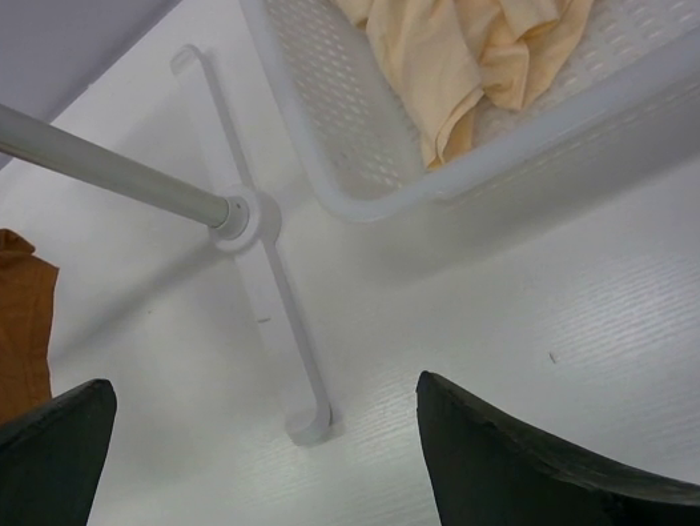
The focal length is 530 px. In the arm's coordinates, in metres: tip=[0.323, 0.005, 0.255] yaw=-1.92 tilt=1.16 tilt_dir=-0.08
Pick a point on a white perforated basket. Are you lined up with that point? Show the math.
White perforated basket: pixel (325, 97)
Where the gripper would land, going straight down: (464, 411)
Gap right in the image ~ -0.049 m
Gap up in the image ~ 0.195 m
Image right, in the arm's axes = (cos(yaw), sin(yaw)) = (cos(-1.92), sin(-1.92)) = (-0.342, -0.940)
Image up, in the arm's axes = (-sin(yaw), cos(yaw)) = (0.940, -0.342)
Move = gap right * image right + gap up * image up = -0.049 * (-0.342, -0.940) + 0.195 * (0.940, -0.342) = (0.200, -0.021) m
Goal = tip + move = (0.323, 0.005) + (0.200, -0.021) = (0.523, -0.016) m
Length of the move = sqrt(0.200**2 + (-0.021)**2) = 0.201 m
Lined up (within 0.02 m)? 0.201 >= 0.02, so no
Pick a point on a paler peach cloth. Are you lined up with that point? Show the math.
Paler peach cloth: pixel (446, 51)
Where the gripper would land, going straight down: (464, 411)
Gap right in the image ~ 0.023 m, after correcting for the viewing angle (in raw pixels, the point is left of the landing spot)
Gap up in the image ~ 0.216 m
Image right, in the arm's axes = (cos(yaw), sin(yaw)) = (cos(-1.92), sin(-1.92)) = (-0.342, -0.940)
Image up, in the arm's axes = (-sin(yaw), cos(yaw)) = (0.940, -0.342)
Move = gap right * image right + gap up * image up = 0.023 * (-0.342, -0.940) + 0.216 * (0.940, -0.342) = (0.195, -0.095) m
Goal = tip + move = (0.323, 0.005) + (0.195, -0.095) = (0.518, -0.090) m
Length of the move = sqrt(0.195**2 + (-0.095)**2) = 0.217 m
Lined up (within 0.02 m)? 0.217 >= 0.02, so no
